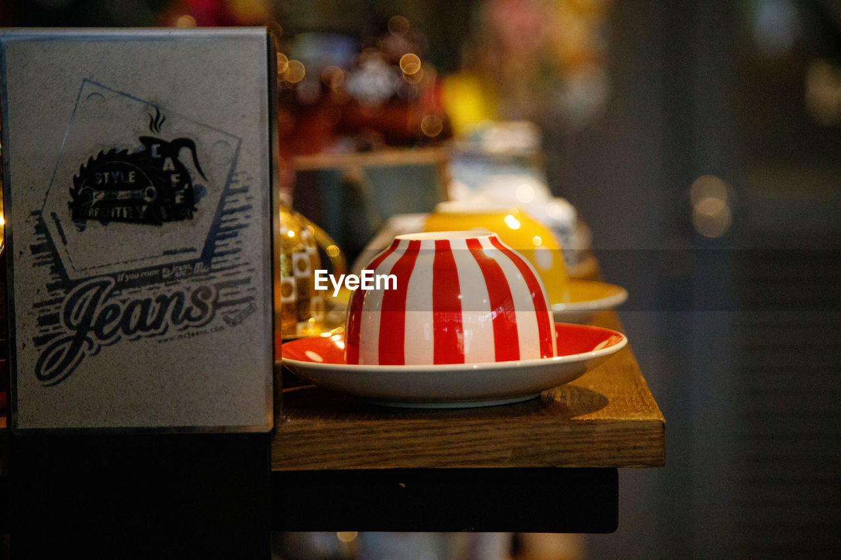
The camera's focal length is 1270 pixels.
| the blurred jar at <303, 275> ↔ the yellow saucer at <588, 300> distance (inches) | 7.1 |
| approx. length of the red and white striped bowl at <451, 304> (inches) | 3.4 |
